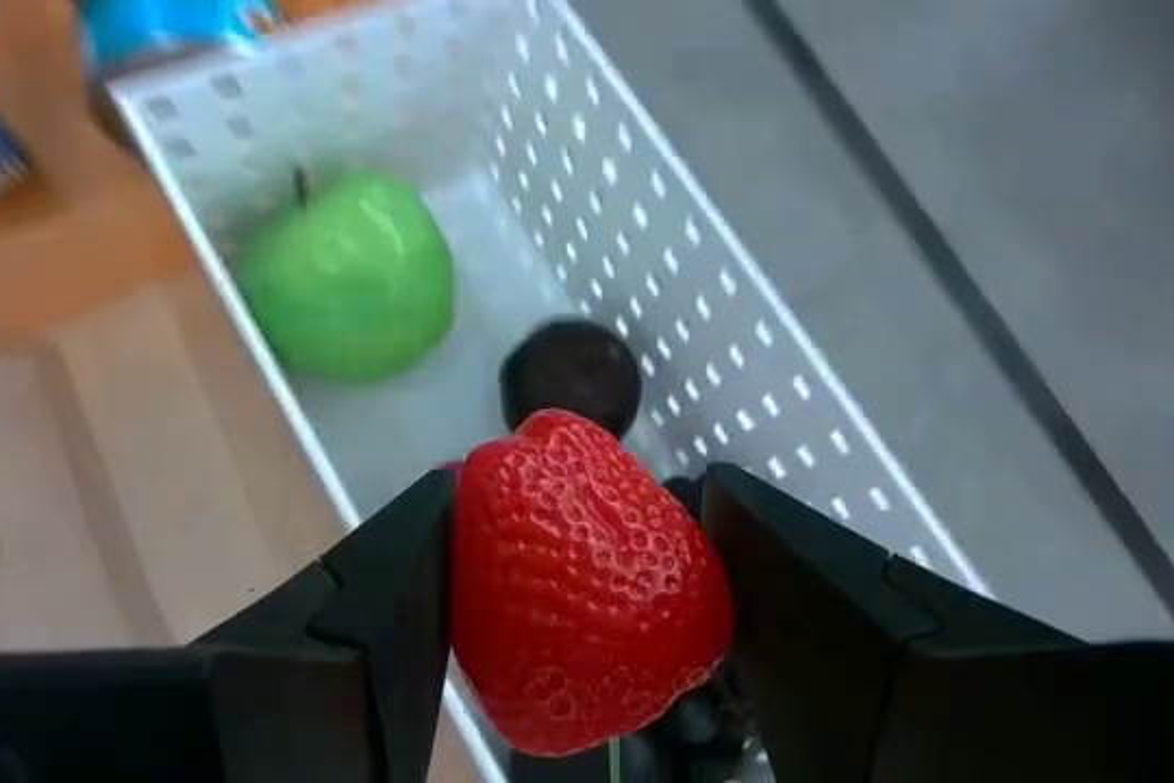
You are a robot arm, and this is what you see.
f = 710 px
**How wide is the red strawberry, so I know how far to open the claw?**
1.4 inches.

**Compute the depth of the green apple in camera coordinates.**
9.4 inches.

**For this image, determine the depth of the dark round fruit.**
10.5 inches.

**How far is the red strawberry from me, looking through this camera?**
3.4 inches.

